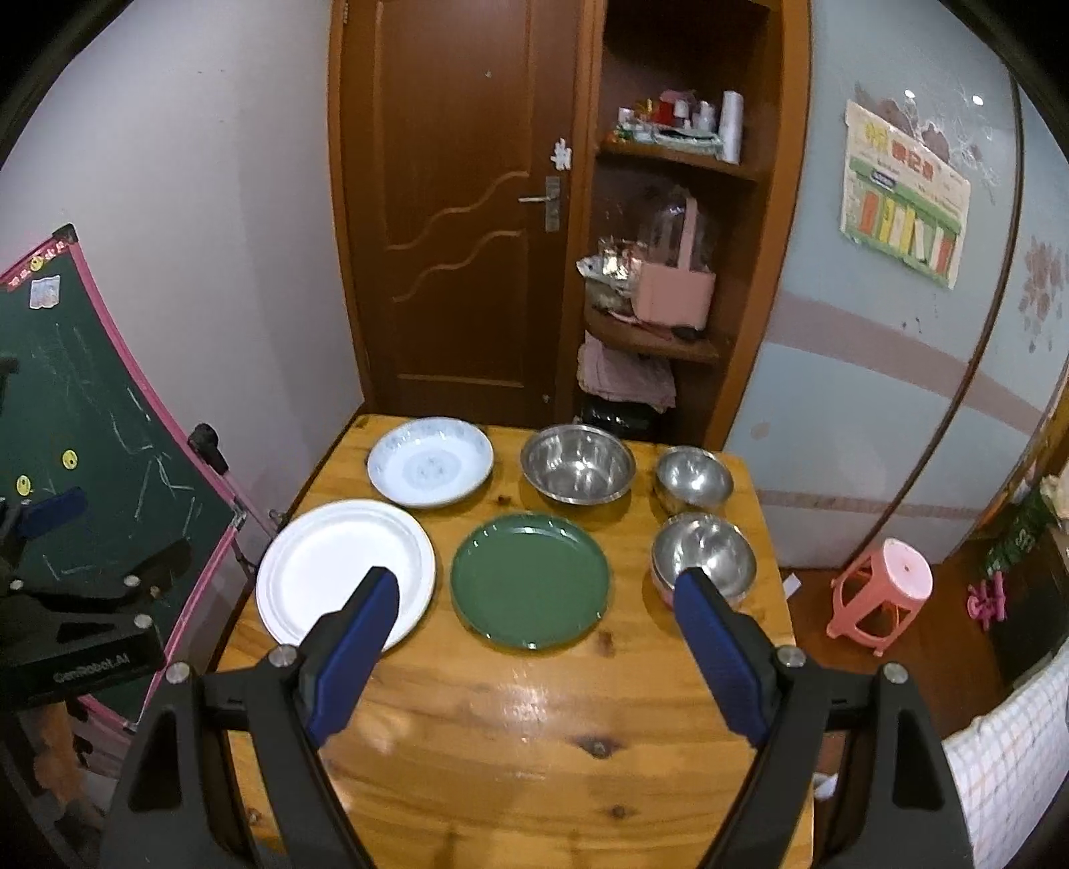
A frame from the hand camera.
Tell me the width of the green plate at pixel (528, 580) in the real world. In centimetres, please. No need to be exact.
18 cm
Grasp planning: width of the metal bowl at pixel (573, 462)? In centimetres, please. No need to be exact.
15 cm
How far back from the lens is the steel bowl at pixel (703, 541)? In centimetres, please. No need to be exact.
44 cm
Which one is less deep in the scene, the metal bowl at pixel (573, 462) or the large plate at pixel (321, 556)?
the large plate
